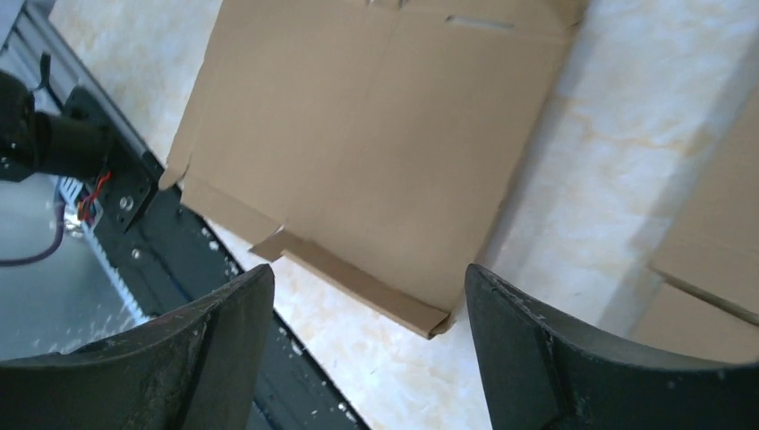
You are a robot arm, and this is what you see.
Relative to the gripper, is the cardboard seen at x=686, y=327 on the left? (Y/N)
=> N
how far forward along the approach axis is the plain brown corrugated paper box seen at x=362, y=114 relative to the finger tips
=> Something like 178 mm.
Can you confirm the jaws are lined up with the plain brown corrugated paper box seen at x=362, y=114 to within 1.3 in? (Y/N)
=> N
